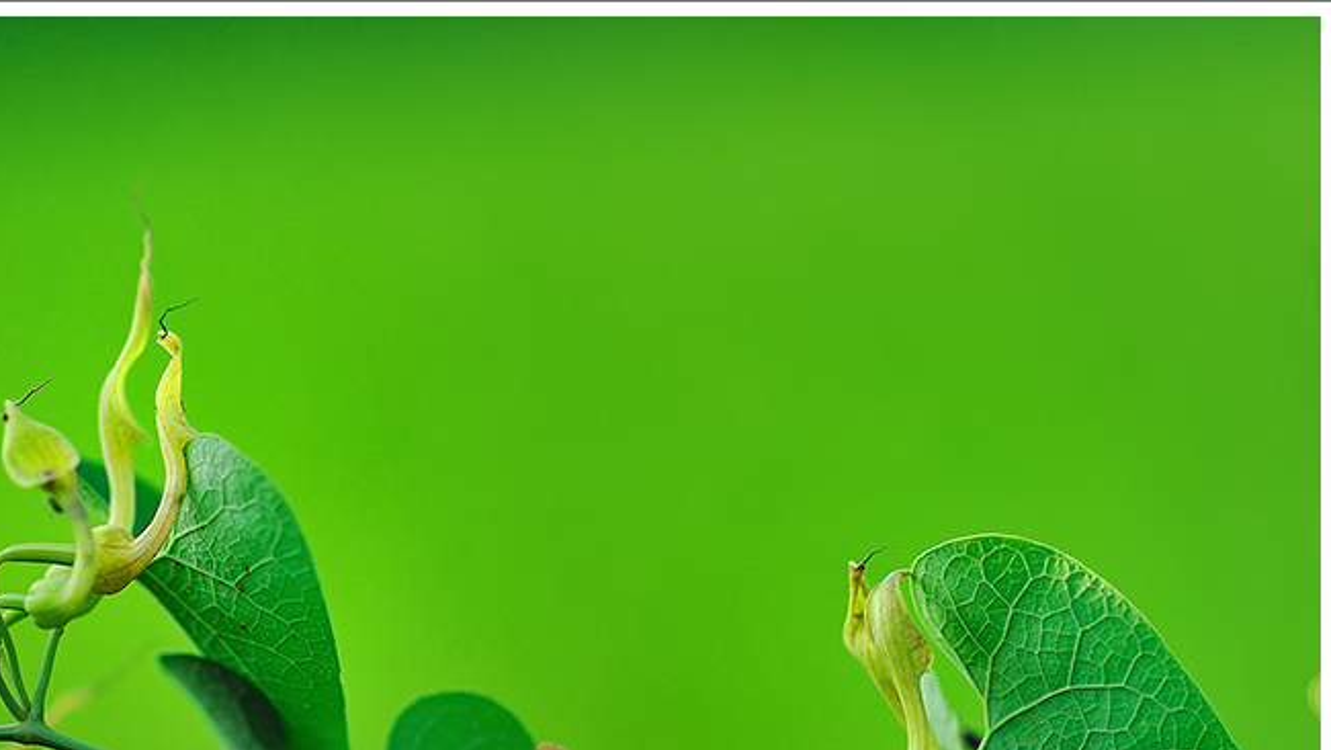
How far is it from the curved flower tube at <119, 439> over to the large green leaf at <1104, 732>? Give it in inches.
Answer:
4.0 in.
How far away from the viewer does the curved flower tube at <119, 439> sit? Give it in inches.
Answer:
5.4 in.
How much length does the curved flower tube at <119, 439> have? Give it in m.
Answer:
0.039 m.
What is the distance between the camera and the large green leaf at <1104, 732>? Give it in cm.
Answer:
13.2 cm.
